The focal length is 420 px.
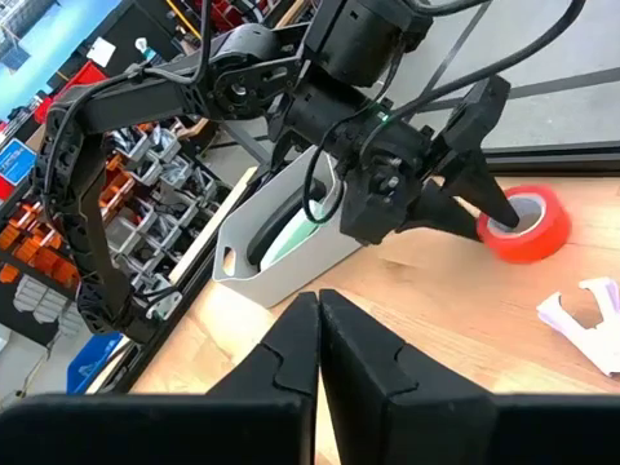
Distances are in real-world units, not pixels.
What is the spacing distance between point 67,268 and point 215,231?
83.66 inches

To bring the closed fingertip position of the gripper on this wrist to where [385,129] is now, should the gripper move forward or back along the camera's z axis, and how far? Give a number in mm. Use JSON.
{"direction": "forward", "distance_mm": 221}

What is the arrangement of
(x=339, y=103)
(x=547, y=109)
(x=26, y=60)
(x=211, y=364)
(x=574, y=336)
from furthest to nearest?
(x=26, y=60) > (x=547, y=109) > (x=211, y=364) > (x=339, y=103) > (x=574, y=336)

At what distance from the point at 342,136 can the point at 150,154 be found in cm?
210.4

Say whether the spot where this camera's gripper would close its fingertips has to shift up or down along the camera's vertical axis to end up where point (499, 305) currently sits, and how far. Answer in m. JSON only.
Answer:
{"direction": "down", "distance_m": 0.036}

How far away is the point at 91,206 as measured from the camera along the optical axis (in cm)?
47.3

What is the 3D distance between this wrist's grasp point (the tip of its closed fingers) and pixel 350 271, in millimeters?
367

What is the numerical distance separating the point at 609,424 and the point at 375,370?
0.106 ft

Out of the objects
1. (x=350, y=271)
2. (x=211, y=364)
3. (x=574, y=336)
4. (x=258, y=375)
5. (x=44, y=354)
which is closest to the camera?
(x=258, y=375)

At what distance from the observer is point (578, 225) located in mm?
328

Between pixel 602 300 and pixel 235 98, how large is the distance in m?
0.286

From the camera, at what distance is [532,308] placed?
312 millimetres

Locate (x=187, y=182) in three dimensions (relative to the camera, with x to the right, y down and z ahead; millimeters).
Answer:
(-711, -288, 2368)

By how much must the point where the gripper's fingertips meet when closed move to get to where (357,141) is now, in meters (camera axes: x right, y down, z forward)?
(0.035, -0.091, 0.222)

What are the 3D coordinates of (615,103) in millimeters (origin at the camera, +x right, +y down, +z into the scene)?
(1025, -434, 1493)

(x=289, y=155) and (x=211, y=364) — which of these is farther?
(x=289, y=155)

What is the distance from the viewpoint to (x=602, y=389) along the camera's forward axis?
25.5cm

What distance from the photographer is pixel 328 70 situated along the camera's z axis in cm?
31.3

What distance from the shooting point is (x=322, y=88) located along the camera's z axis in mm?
330

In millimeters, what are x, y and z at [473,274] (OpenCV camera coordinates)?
(136, 35, 364)

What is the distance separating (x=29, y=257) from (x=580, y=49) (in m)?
2.959

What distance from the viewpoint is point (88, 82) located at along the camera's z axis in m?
2.003

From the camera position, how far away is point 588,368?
266 mm

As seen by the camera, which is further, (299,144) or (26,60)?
(26,60)

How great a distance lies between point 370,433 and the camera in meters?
0.065

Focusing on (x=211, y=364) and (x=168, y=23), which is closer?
(x=211, y=364)

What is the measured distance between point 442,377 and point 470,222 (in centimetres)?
33.3
